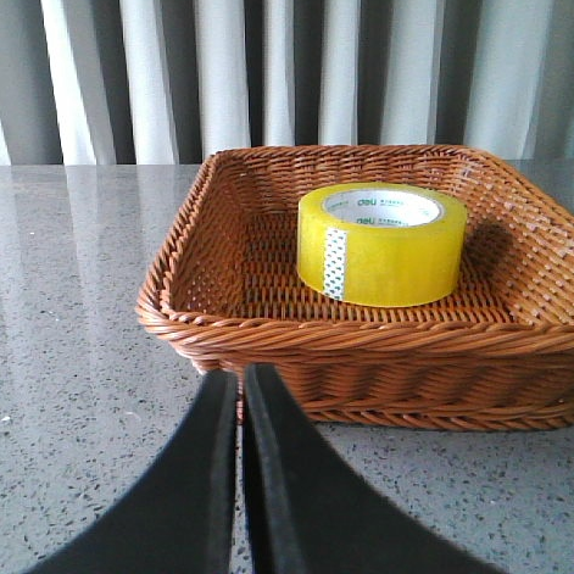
In the real world, how wide is the tape @ (380, 244) in inches? Number only. Answer: 4.2
Need to know the nearer one: the brown basket @ (538, 329) or the tape @ (380, 244). Answer: brown basket
Could you tell me how far apart the brown basket @ (538, 329) and the tape @ (380, 244) really are in inches? Number only. Answer: 5.1
